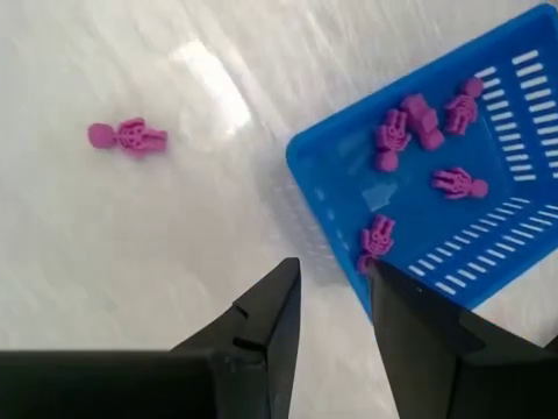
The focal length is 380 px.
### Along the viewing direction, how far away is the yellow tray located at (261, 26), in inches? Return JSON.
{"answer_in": null}

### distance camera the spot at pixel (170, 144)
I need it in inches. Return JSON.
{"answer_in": 8.0}

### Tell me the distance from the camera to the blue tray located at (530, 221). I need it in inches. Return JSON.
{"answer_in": 8.0}

